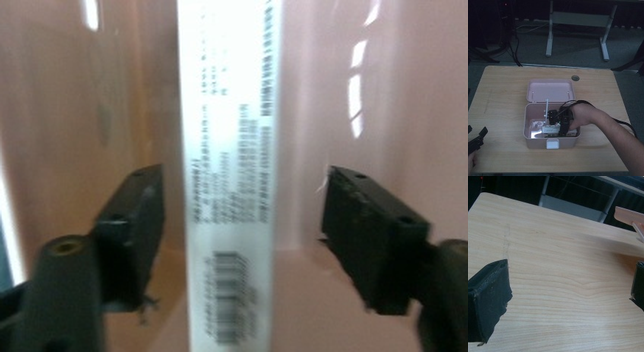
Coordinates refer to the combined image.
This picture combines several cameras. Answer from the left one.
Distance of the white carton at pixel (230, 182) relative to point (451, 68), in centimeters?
14.7 centimeters.
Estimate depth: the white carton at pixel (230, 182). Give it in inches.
3.2 inches.
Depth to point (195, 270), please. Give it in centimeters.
10.6 centimeters.
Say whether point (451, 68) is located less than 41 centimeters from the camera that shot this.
Yep.
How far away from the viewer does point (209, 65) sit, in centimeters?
7.2 centimeters.
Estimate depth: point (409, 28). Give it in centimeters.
17.6 centimeters.
